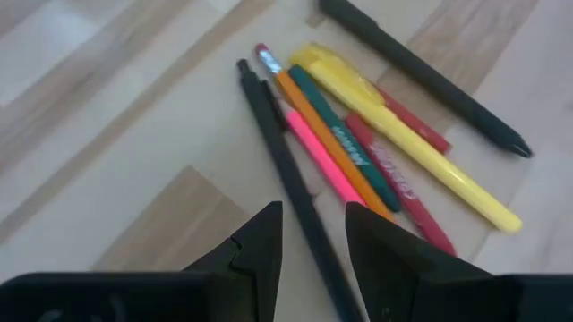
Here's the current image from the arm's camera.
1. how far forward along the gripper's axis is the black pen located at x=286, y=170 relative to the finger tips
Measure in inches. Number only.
1.2
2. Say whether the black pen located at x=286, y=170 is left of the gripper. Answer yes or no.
yes
